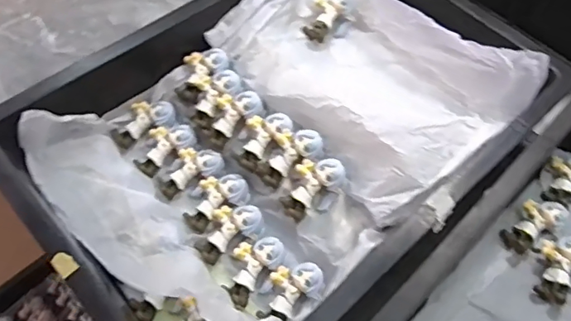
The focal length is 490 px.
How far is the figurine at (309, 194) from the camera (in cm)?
43.1
